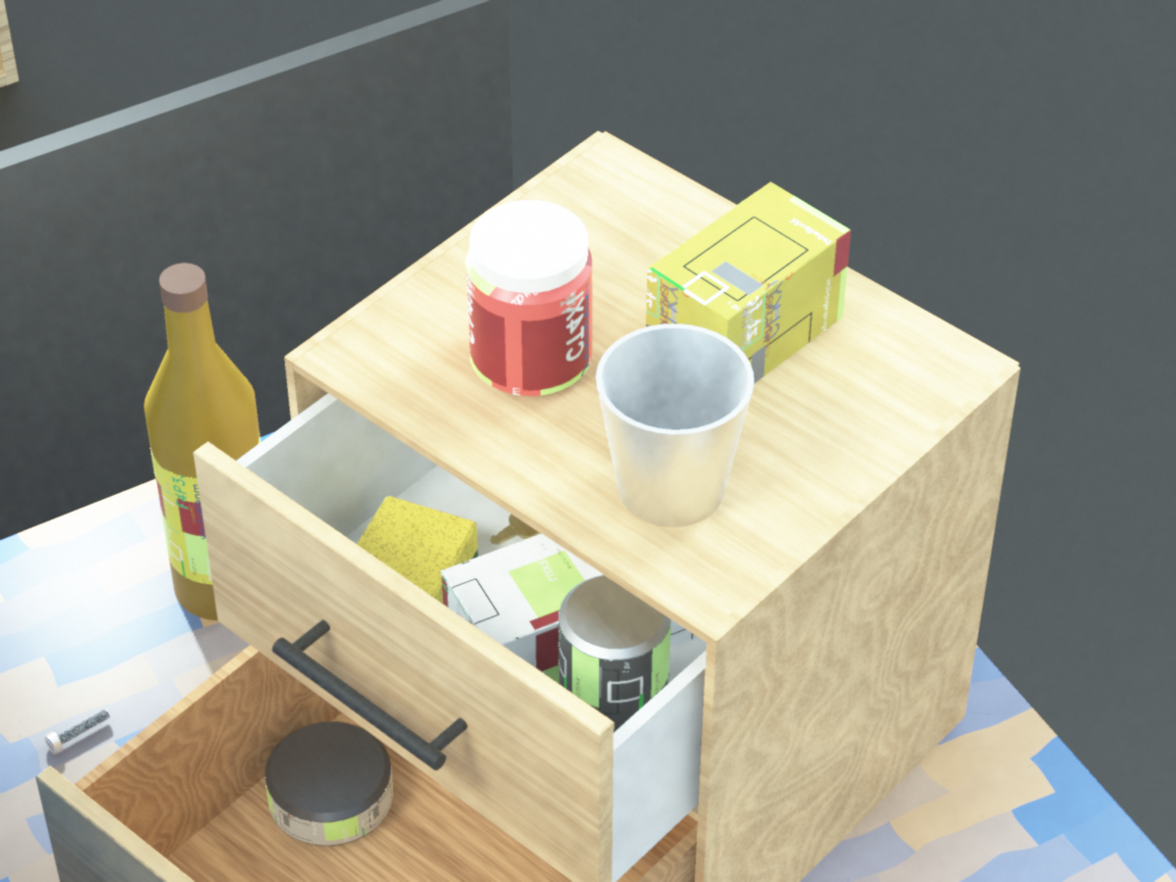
please estimate depth for the jar near (x=529, y=298)
A rough figure will do. 1.6 m
What's the distance between the cup near (x=673, y=397) and point (x=356, y=827)? A rough figure will do. 0.4 m
the depth at the box near (x=757, y=277)? A rough figure will do. 1.6 m
What's the depth of the bottle near (x=191, y=418) in this frame? A rough figure will do. 1.8 m
distance from camera to the cup near (x=673, y=397)? A rough figure will do. 1.6 m
Say which is more distant from the camera: point (x=429, y=700) or point (x=429, y=801). point (x=429, y=801)
Which lies at a shorter distance from the camera: point (x=356, y=827) or point (x=575, y=532)? point (x=575, y=532)
